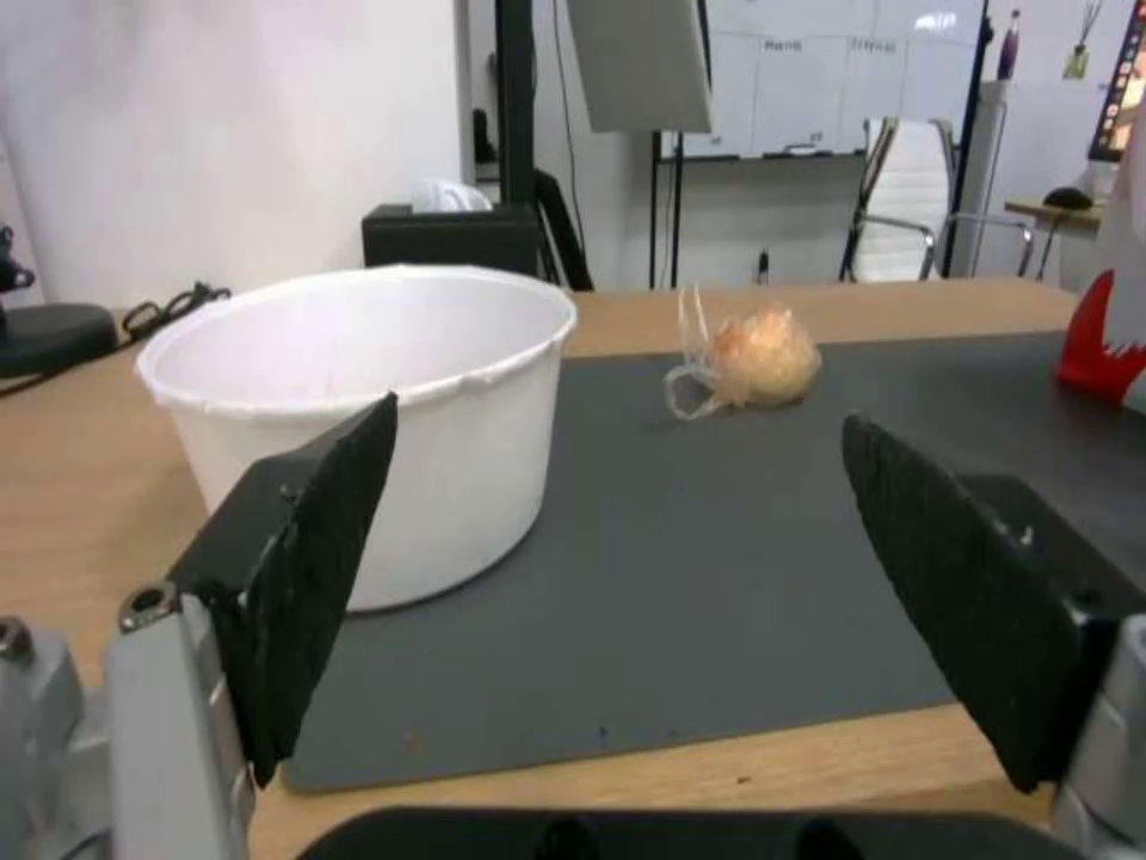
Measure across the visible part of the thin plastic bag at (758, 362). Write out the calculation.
Physical size ≈ 11.8 cm
Edges: (682, 351), (817, 372)
Size in the image = √((817 - 682)² + (372 - 351)²) = 137 px
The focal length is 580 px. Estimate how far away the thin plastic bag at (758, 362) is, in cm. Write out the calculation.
Depth = focal length × physical size / size in the image = 580 × 11.8 / 137 = 50.0 cm
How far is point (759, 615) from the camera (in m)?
0.285
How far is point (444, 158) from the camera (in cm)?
75.8
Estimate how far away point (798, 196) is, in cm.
317.4
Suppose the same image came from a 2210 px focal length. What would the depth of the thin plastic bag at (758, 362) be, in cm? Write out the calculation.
Depth = focal length × physical size / size in the image = 2210 × 11.8 / 137 = 190.4 cm
